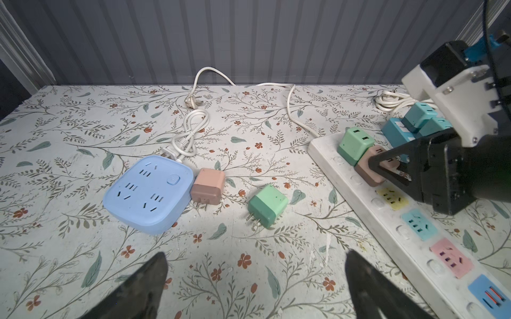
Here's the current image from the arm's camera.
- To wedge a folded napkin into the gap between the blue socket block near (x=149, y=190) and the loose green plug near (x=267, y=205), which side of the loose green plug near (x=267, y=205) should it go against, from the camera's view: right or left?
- left
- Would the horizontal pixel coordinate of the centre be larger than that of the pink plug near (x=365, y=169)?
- no
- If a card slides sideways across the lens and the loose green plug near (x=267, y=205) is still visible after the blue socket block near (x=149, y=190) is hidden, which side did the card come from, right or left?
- left
